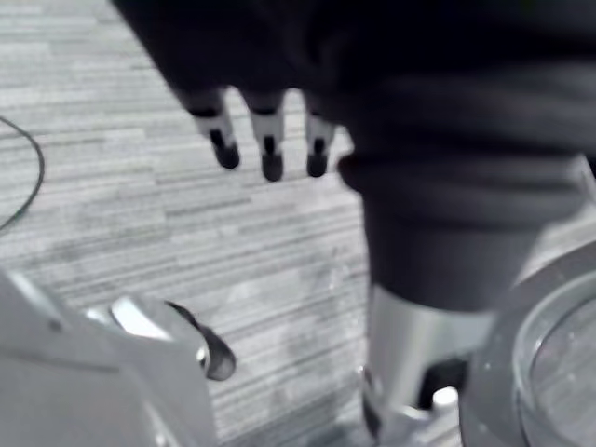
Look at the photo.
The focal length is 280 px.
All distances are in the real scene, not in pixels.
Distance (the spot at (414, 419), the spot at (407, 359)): 2 cm.
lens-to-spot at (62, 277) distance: 50 cm.
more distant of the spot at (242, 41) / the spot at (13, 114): The spot at (13, 114).
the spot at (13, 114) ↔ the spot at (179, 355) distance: 66 cm.
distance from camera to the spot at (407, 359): 7 cm.
